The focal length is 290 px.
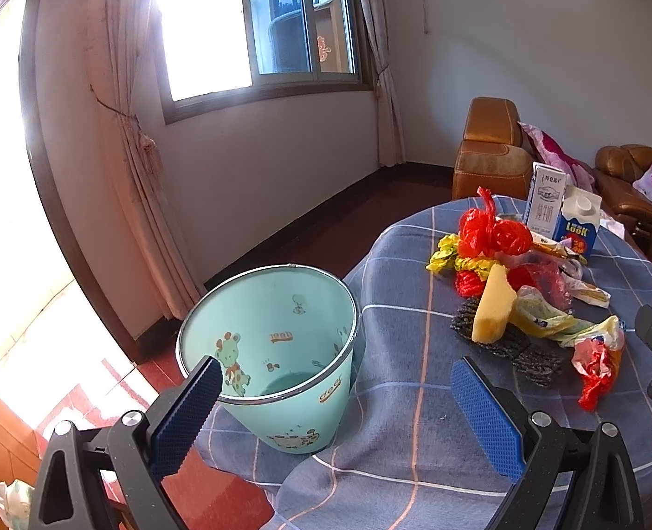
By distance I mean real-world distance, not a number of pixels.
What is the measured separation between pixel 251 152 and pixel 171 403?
1.46 metres

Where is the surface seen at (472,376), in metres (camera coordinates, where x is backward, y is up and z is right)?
(-0.086, -0.039, 0.052)

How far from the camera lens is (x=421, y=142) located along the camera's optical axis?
8.120ft

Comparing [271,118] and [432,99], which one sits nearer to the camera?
[271,118]

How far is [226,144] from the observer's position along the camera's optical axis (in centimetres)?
120.6

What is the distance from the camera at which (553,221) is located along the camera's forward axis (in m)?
0.35

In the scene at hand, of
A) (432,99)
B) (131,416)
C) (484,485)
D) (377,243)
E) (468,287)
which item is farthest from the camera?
(432,99)

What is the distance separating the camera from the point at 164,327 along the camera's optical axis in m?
1.11

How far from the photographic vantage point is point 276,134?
145.1 cm

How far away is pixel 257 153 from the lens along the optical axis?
4.526ft

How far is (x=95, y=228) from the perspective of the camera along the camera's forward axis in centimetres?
77.9

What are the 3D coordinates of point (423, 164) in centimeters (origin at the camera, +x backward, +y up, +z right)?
(-258.3, 99.2, 95.1)

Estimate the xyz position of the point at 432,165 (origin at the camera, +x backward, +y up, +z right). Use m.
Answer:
(-2.550, 0.979, 1.027)

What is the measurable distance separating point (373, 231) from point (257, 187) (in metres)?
0.78

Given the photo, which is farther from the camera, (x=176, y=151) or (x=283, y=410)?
(x=176, y=151)

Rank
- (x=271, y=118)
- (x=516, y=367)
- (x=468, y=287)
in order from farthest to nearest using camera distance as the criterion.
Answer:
(x=271, y=118) > (x=468, y=287) > (x=516, y=367)

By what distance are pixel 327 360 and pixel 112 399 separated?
1072 millimetres

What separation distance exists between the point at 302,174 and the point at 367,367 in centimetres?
162.0

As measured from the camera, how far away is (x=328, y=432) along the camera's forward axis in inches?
13.59

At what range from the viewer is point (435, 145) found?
2.43m

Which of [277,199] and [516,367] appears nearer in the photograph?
[516,367]

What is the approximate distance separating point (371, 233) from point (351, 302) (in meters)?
1.51

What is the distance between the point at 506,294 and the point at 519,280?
74mm
